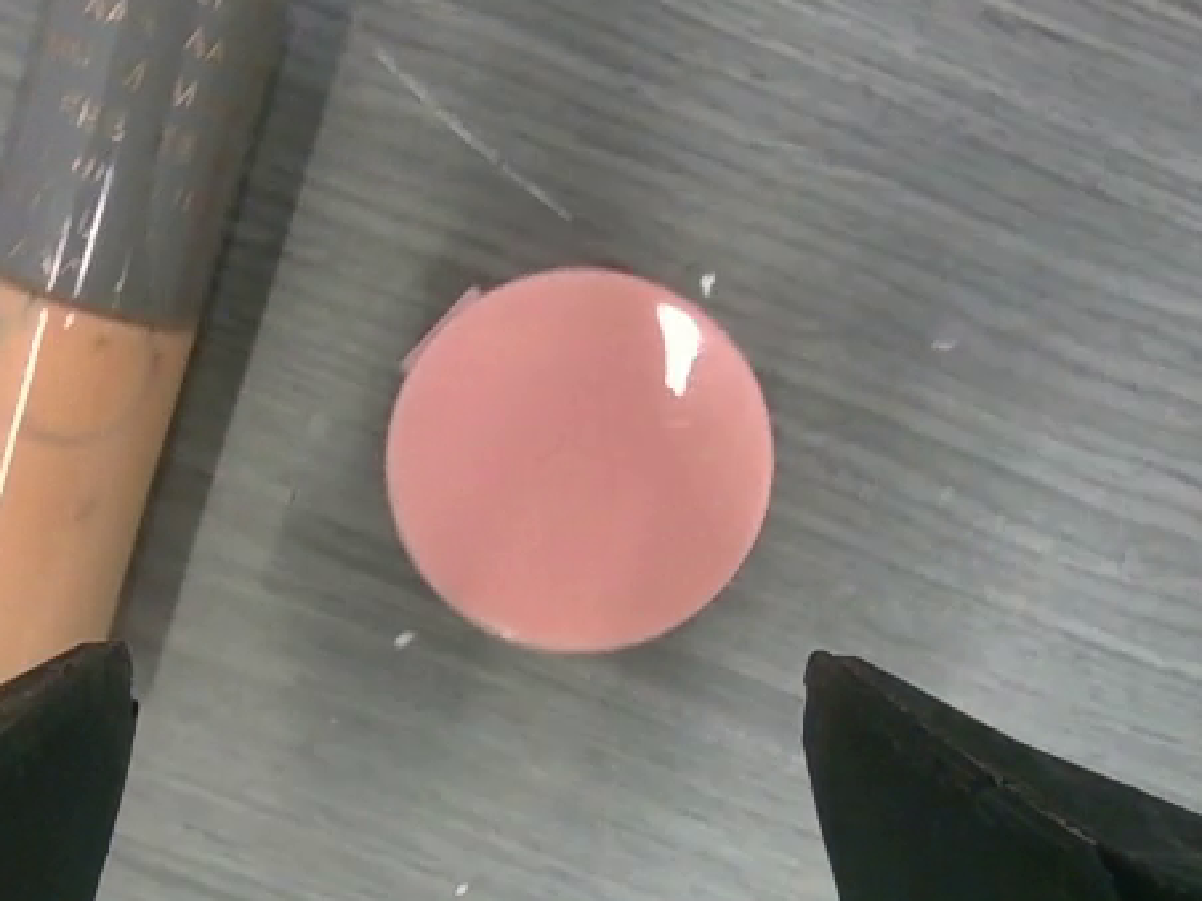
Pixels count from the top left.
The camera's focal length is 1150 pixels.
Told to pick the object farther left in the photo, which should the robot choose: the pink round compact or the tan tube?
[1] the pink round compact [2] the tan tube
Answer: 2
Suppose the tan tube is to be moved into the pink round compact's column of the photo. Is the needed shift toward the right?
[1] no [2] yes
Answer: 2
